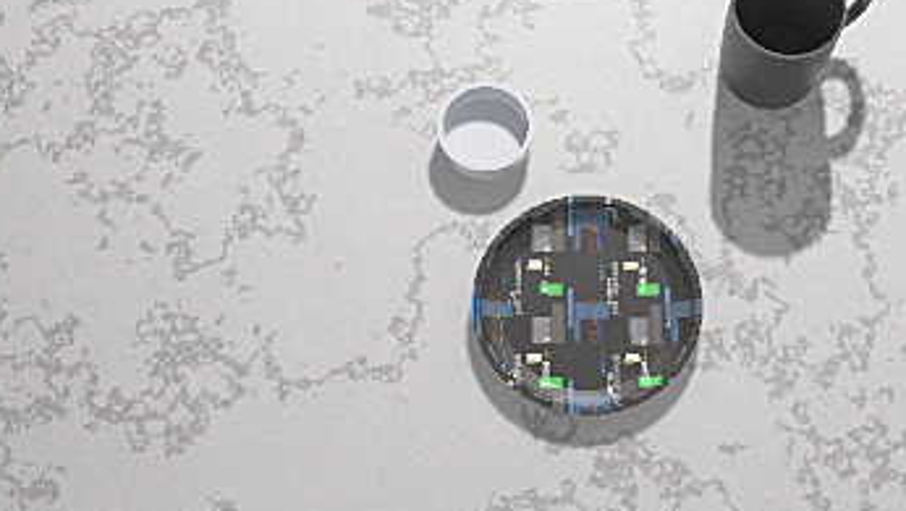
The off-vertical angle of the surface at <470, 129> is 90 deg.
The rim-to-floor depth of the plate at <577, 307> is 0.8 centimetres.
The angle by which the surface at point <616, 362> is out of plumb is 90 deg.
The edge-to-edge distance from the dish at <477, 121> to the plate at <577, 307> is 3.1 centimetres.
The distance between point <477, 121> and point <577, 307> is 14.5 centimetres.
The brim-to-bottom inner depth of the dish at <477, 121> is 1.4 centimetres.
